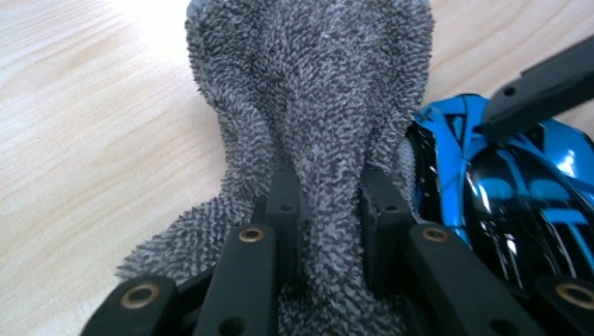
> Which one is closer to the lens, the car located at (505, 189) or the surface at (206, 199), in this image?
The car located at (505, 189) is closer to the camera.
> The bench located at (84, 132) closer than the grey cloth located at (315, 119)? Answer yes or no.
no
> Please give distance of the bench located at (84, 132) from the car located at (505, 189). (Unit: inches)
Somewhere around 6.5 in.
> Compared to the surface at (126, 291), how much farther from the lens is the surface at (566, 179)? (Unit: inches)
by 1.9 in
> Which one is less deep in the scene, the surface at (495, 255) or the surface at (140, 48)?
The surface at (495, 255).
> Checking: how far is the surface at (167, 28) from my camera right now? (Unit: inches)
Maybe 6.5 in.
